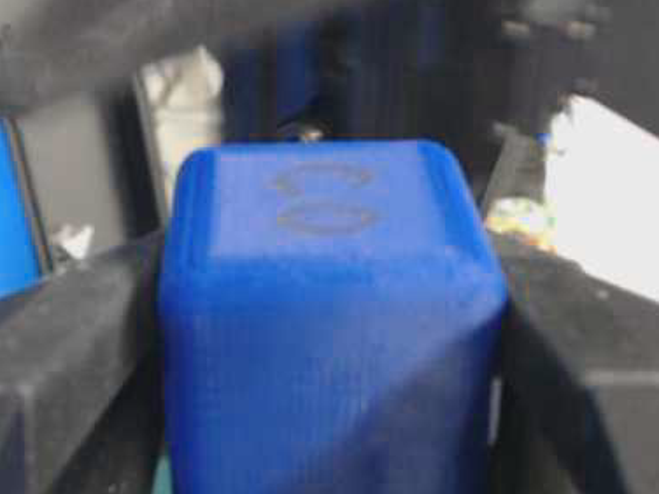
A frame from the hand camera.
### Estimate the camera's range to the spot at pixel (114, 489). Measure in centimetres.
12.9 centimetres

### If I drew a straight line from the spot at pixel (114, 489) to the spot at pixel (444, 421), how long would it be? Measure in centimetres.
3.9 centimetres

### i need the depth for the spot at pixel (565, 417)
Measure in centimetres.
10.3 centimetres

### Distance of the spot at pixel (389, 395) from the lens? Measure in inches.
4.6 inches

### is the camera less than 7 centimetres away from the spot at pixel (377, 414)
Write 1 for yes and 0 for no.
0

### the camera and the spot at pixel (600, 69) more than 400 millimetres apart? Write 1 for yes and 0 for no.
0

